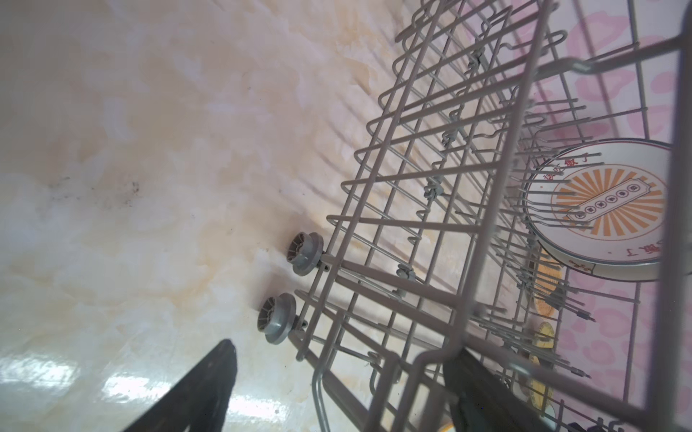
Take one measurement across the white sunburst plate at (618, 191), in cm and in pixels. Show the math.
Physical span ≈ 20.9 cm
Edges: (587, 273), (602, 140)
Span in the image = √((602 − 587)² + (273 − 140)²) = 134 px
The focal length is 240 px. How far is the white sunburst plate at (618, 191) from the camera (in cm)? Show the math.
Distance from the camera = focal length × physical span ÷ span in the image = 240 × 20.9 ÷ 134 = 37.4 cm
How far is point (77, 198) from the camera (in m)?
0.141
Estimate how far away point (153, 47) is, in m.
0.160
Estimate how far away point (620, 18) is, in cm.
32.4
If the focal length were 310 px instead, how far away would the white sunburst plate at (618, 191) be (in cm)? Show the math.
Distance from the camera = focal length × physical span ÷ span in the image = 310 × 20.9 ÷ 134 = 48.4 cm
